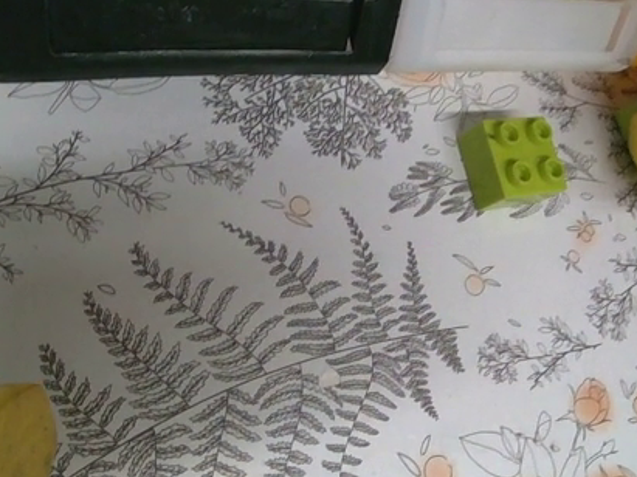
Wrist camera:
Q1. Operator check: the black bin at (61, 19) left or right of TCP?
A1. It's left for the black bin.

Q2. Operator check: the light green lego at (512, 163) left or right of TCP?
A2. It's right for the light green lego at (512, 163).

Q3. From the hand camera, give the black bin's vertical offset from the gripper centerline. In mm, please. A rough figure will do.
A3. Move 43 mm up.

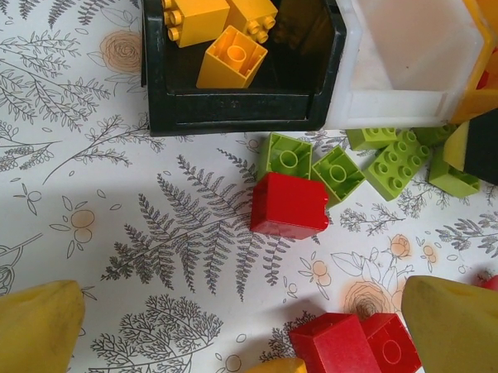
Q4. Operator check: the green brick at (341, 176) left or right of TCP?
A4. It's right for the green brick at (341, 176).

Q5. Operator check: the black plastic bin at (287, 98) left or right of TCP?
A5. It's right for the black plastic bin at (287, 98).

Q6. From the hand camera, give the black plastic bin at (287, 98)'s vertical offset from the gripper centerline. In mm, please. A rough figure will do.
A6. Move 25 mm up.

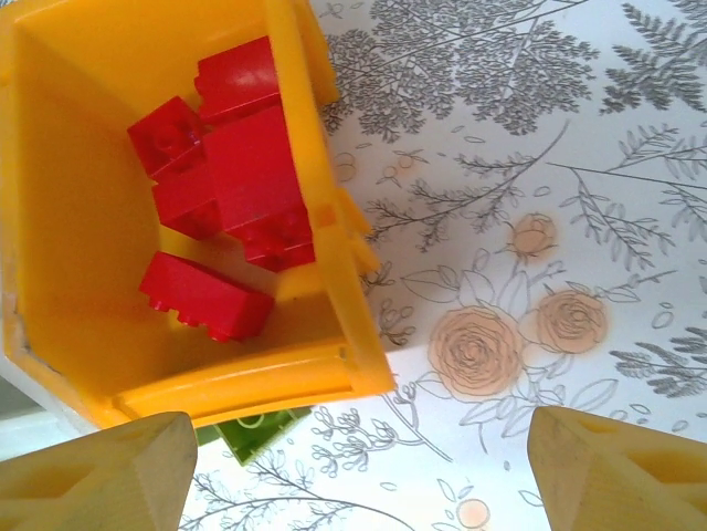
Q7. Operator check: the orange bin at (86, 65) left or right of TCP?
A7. It's left for the orange bin.

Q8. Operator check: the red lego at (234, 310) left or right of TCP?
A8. It's left for the red lego at (234, 310).

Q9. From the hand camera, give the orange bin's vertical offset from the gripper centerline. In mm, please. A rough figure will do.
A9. Move 72 mm up.

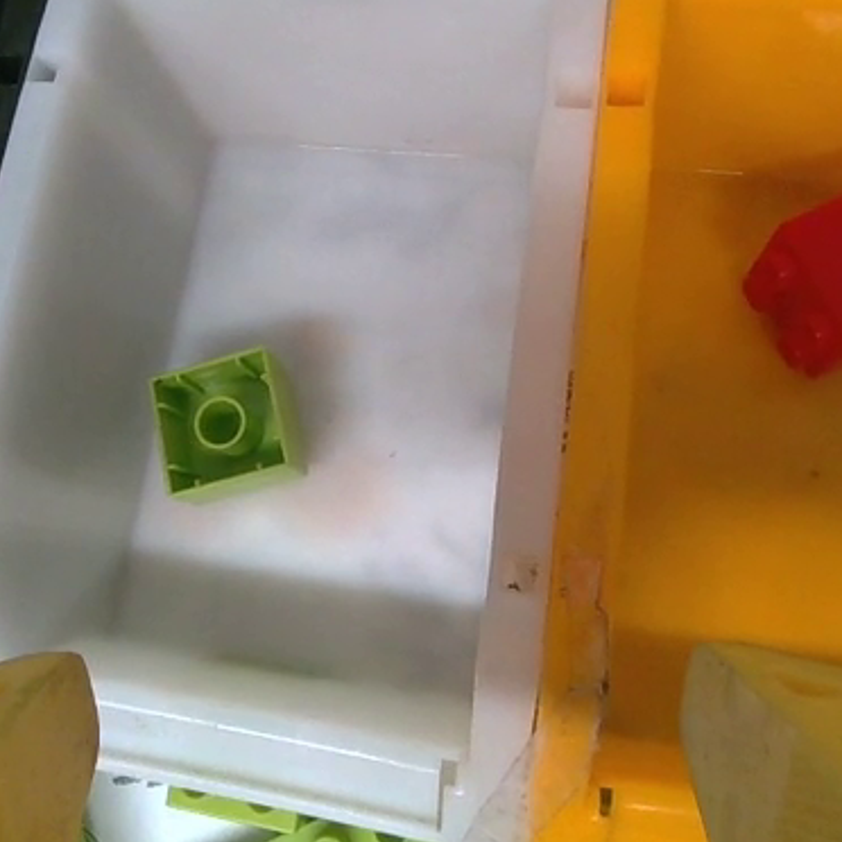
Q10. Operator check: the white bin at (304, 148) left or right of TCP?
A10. It's left for the white bin.

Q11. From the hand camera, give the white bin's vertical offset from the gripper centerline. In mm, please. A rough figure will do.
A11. Move 16 mm up.

